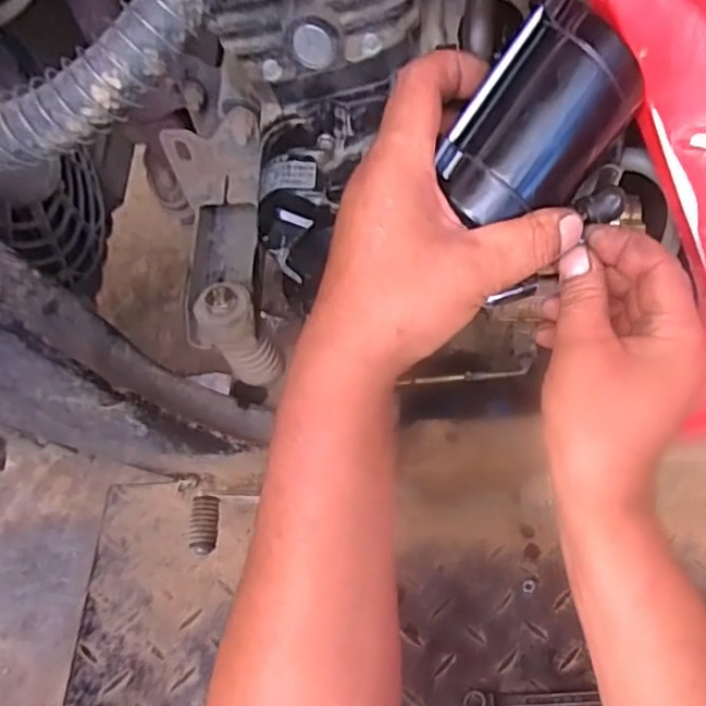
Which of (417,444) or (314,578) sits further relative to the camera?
(417,444)

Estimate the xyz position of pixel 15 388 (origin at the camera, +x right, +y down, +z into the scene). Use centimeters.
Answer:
(-19.3, 3.2, 41.6)

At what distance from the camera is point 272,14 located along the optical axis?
16.52 inches

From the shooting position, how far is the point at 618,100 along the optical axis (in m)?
0.303

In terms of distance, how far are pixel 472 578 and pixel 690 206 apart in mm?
290

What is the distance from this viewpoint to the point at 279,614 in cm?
25.8

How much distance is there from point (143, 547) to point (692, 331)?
42.5cm

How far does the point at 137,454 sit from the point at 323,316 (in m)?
0.268

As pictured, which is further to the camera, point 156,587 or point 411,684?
point 156,587

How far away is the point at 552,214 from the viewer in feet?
0.965

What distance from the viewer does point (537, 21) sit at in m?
0.300

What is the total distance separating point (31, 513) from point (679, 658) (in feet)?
2.841

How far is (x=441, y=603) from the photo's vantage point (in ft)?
1.405

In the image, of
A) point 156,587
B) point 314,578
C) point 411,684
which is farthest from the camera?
point 156,587

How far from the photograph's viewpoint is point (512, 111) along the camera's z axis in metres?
0.306

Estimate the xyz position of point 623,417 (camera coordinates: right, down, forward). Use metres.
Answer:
(0.125, 0.030, 0.262)

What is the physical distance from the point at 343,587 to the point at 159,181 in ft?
1.499

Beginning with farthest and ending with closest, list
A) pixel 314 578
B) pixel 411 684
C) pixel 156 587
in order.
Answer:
pixel 156 587
pixel 411 684
pixel 314 578

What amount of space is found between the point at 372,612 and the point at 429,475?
0.782 feet

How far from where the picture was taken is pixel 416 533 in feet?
1.535

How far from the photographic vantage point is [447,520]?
47.3 cm

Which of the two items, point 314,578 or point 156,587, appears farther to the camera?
point 156,587

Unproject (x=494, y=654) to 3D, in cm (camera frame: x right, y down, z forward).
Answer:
(10.3, 22.2, 39.8)
